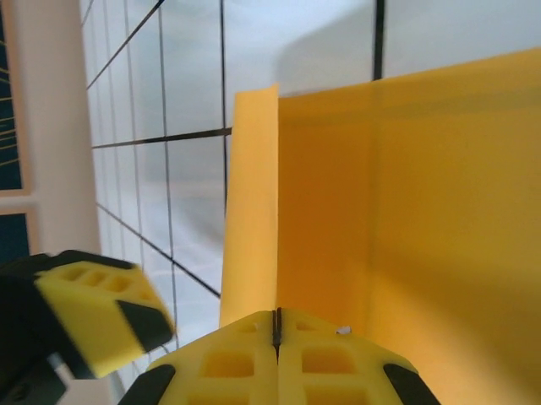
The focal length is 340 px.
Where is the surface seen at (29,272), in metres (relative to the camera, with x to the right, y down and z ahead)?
(-0.106, 0.030, 0.146)

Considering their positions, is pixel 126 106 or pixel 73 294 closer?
pixel 73 294

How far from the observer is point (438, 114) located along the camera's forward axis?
86 mm

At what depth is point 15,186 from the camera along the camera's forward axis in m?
0.572

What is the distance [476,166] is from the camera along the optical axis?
0.263 feet

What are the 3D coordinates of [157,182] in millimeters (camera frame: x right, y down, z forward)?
(-98, -20, 291)

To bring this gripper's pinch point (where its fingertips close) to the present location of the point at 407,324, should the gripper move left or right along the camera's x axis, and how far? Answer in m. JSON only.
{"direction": "right", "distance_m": 0.039}

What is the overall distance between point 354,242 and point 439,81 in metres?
0.055

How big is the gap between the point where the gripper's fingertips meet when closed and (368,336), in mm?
39

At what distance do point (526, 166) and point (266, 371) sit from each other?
69 mm

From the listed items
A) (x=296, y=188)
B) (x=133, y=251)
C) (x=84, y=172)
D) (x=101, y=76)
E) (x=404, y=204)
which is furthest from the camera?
(x=84, y=172)

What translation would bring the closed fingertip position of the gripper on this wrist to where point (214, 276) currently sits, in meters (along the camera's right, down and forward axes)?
(-0.038, 0.010, 0.120)

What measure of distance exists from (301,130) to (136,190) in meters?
0.274

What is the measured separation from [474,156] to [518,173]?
10 mm

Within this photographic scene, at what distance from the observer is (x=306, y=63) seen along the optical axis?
0.409 feet

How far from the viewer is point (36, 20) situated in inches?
22.08

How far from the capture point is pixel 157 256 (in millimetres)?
314

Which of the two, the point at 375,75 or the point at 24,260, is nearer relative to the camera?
the point at 375,75

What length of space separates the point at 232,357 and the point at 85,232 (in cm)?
66.0

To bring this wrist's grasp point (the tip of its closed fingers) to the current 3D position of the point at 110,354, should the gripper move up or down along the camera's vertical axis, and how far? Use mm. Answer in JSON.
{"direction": "down", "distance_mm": 33}

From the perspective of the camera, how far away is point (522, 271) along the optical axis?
0.074m

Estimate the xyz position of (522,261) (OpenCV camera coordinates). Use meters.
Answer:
(0.057, 0.012, 0.074)

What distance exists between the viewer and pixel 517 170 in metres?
0.073

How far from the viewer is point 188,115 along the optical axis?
0.221m

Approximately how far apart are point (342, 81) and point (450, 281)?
0.070 metres

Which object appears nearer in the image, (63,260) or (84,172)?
(63,260)

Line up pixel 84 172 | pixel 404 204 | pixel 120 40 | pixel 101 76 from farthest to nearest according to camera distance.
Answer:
pixel 84 172 > pixel 101 76 > pixel 120 40 > pixel 404 204
